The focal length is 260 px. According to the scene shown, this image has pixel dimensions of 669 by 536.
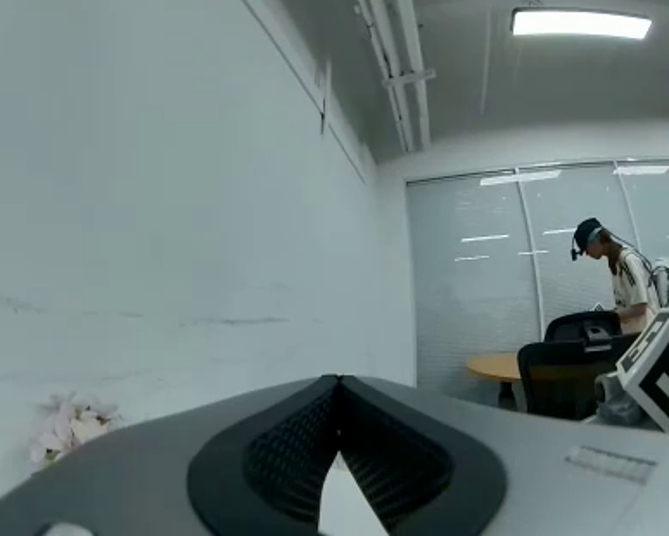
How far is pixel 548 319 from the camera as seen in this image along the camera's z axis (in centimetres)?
177.7

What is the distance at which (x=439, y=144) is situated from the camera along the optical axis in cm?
233.3

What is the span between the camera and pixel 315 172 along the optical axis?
1159mm

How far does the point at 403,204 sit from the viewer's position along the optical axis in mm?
2360

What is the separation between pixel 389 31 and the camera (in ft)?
3.960

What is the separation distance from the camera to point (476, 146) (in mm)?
2199

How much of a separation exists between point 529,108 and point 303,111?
2510mm

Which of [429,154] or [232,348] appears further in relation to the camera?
[429,154]

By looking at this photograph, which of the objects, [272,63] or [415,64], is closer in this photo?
[272,63]

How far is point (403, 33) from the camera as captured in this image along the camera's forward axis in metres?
1.224

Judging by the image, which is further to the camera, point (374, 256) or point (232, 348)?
point (374, 256)

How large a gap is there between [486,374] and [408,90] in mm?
2078

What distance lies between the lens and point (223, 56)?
0.599m

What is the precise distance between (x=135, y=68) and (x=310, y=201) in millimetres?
798

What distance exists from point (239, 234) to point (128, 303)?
0.345 meters

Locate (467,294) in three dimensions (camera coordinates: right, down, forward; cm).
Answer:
(112.0, 23.3, 206.3)

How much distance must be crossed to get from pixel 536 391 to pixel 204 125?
1331 millimetres

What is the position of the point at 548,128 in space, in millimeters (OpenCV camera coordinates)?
(2113, -1344, 1939)

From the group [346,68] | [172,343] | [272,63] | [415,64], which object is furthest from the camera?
[346,68]

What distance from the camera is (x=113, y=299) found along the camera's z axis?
36.5 cm

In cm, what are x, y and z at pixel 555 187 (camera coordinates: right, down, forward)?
(200.3, -70.6, 188.3)

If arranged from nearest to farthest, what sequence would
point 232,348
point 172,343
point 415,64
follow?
point 172,343 < point 232,348 < point 415,64

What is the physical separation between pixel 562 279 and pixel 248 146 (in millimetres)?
2454
